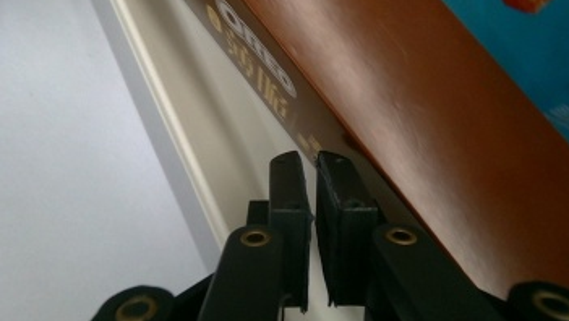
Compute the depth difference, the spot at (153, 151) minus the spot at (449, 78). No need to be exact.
6 centimeters
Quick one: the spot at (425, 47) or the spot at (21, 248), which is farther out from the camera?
the spot at (21, 248)
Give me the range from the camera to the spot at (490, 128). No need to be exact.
9 centimeters
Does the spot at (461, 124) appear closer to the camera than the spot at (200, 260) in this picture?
yes
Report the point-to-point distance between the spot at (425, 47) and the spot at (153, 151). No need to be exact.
11 centimeters
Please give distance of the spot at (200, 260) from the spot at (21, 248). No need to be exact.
7 centimeters
